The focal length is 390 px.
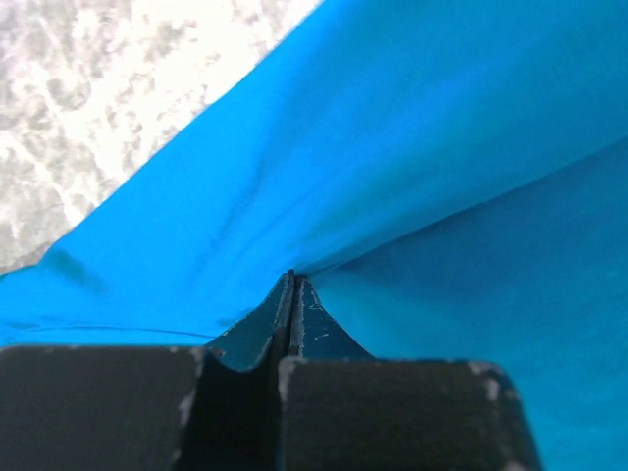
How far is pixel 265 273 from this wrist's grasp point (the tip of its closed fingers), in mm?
22

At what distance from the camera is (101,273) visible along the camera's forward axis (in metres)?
0.197

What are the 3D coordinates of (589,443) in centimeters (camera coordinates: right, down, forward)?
(11.0, 8.1, 15.1)

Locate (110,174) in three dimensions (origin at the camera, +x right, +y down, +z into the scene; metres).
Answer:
(-0.099, -0.031, 0.186)

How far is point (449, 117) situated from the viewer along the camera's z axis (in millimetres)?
131

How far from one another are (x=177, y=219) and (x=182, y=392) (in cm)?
15.4

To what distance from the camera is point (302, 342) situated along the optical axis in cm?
8.2

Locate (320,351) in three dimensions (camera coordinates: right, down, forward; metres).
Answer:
(0.002, 0.023, 0.078)

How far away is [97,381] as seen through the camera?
0.032m

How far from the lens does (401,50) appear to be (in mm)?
132

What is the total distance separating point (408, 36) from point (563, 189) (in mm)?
74

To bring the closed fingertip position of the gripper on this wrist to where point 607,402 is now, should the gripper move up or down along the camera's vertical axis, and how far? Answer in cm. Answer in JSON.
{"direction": "down", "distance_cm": 4.5}

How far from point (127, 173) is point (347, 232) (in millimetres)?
112

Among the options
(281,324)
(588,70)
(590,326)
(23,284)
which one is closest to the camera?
(281,324)

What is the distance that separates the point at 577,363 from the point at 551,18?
121 mm

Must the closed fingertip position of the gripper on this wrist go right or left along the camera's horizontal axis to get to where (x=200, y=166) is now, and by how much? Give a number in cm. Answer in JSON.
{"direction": "left", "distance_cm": 4.2}

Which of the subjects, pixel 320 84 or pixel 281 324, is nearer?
pixel 281 324

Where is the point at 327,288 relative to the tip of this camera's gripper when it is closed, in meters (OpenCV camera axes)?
(0.012, 0.004, 0.011)

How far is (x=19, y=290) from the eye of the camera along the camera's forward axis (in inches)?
8.10

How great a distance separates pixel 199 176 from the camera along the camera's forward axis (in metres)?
0.166

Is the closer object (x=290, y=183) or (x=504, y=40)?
(x=504, y=40)

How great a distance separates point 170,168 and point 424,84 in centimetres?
11.0

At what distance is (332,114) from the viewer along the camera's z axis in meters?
0.144

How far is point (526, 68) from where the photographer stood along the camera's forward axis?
122mm

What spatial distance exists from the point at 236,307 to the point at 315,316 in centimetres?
8.3

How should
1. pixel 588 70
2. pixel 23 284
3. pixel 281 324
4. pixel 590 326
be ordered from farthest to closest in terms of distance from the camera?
pixel 23 284
pixel 590 326
pixel 588 70
pixel 281 324

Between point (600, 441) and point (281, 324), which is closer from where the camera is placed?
point (281, 324)
